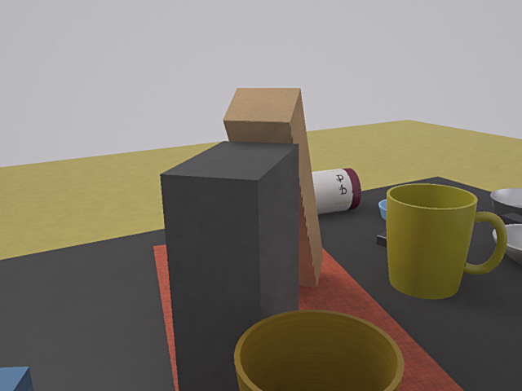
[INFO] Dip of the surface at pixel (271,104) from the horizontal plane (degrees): 31
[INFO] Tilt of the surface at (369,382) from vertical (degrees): 8
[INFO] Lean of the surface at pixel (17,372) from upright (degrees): 90
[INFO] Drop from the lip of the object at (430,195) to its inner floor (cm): 9.3
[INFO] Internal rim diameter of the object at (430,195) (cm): 8.4
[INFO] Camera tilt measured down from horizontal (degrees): 17
